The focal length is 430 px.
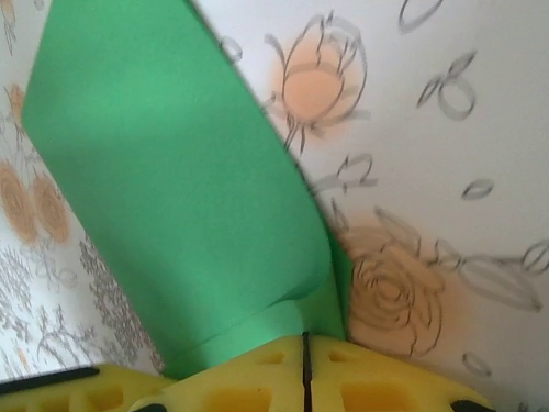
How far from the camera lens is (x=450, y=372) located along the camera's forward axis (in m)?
0.073

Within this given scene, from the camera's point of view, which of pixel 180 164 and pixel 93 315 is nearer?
pixel 180 164

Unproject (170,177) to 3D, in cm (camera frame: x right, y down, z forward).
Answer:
(-2.6, -0.7, 10.8)

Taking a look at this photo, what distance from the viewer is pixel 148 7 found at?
94mm

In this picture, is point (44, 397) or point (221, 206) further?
point (44, 397)

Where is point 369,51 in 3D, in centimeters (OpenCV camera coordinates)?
(1.5, -2.4, 6.5)

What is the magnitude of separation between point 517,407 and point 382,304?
0.026 m

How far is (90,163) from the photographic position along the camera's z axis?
5.19 inches

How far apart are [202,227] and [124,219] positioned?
3.6cm

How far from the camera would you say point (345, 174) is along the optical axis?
2.95 inches

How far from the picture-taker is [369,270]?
0.256ft

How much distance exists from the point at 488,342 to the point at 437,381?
10mm

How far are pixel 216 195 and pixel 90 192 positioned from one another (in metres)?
0.060

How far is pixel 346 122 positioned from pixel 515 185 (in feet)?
0.092

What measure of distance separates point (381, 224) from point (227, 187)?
0.037 metres

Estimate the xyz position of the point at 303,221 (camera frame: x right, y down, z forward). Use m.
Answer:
(0.006, 0.003, 0.084)

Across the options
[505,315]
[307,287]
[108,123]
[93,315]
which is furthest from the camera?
[93,315]

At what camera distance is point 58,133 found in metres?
0.139

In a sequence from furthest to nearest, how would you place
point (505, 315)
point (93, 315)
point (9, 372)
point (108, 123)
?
point (9, 372)
point (93, 315)
point (108, 123)
point (505, 315)

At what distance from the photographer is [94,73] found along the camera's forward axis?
11.4 centimetres

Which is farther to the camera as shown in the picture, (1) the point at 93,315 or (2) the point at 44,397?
(1) the point at 93,315

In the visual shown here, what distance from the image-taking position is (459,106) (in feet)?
0.190

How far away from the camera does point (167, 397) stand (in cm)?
6.7
